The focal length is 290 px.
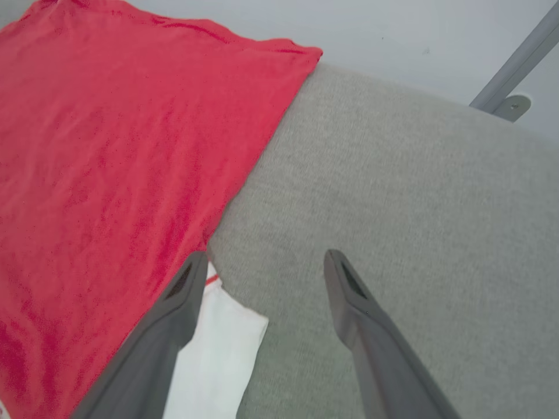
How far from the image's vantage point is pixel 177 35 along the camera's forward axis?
1.053 feet

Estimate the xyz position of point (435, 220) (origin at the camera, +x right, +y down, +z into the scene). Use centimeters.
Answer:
(13.4, 0.9, 25.8)

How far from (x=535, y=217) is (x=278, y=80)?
11.02 inches

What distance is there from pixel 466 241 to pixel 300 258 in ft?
0.477

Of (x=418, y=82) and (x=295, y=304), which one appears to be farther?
(x=418, y=82)

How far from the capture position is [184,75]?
292 mm

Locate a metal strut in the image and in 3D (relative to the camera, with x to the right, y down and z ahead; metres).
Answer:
[532,55], at (0.325, -0.198, 0.375)

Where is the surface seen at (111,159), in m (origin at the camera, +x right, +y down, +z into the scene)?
(-0.148, -0.044, 0.242)

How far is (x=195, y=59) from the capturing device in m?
0.305

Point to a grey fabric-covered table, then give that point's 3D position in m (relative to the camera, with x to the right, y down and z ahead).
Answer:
(411,174), at (0.121, -0.032, 0.273)

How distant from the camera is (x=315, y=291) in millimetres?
219

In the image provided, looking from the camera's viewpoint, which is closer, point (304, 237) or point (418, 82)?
point (304, 237)

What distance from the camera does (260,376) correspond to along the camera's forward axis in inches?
7.72

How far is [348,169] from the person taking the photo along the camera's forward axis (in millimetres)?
265

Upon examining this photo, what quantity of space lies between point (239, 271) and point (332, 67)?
0.246 m

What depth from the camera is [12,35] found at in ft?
0.985

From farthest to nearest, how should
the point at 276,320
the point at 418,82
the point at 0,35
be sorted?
1. the point at 418,82
2. the point at 0,35
3. the point at 276,320

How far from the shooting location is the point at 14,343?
18.6cm

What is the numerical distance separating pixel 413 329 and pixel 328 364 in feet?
0.228
